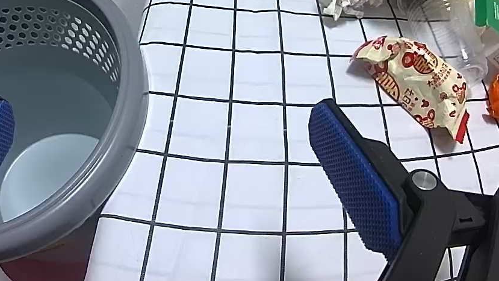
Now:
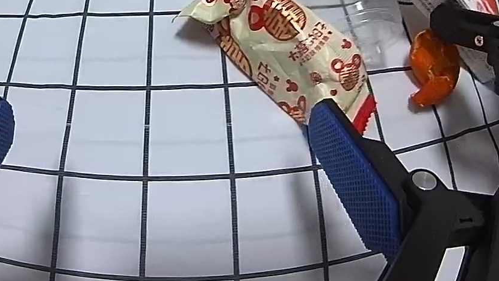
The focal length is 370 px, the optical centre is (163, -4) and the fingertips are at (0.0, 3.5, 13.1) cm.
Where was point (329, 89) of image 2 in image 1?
[451, 103]
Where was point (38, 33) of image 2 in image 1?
[247, 64]
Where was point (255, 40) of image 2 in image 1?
[406, 74]
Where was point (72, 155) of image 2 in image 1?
[291, 150]
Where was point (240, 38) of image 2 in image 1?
[395, 73]
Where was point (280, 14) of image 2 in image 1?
[423, 57]
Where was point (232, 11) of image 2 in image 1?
[391, 55]
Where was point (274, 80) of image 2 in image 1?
[414, 100]
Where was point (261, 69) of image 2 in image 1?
[407, 93]
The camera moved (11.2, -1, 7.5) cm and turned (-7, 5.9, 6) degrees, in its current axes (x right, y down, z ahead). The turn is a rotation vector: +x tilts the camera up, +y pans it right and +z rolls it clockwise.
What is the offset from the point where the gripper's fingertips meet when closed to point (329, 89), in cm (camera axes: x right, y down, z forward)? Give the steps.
In image 1: (451, 103)
Lens distortion: too large to triangulate
Depth: about 14.0 cm
Right of the camera: about 6.9 cm
Down from the camera: about 3.9 cm
From the fingertips = (right, down, depth) - fingertips = (6.9, 3.9, 14.0) - (0.0, 3.5, 13.1) = (6.9, 0.4, 0.9) cm
Between the fingers? no
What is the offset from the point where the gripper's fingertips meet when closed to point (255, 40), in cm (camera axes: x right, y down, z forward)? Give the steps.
In image 1: (406, 74)
Lens distortion: too large to triangulate
Depth: about 16.8 cm
Right of the camera: about 4.3 cm
Down from the camera: about 2.1 cm
From the fingertips = (right, down, depth) - fingertips = (4.3, 2.1, 16.8) - (0.0, 3.5, 13.1) = (4.3, -1.4, 3.7) cm
Between the fingers? no
